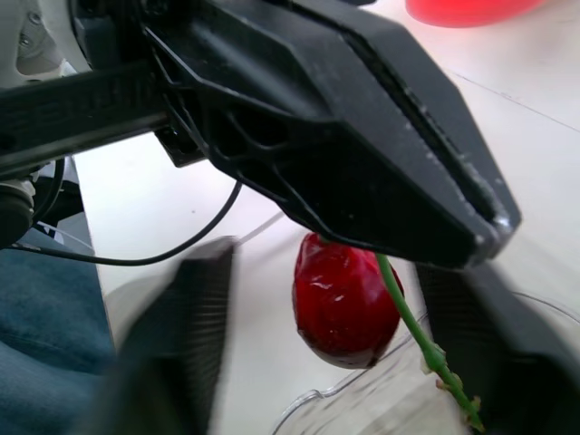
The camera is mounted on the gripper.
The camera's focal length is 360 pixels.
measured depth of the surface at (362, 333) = 73 millimetres
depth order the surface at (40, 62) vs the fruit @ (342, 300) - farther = the surface at (40, 62)
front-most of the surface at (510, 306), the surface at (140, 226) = the surface at (510, 306)
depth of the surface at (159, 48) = 67 millimetres
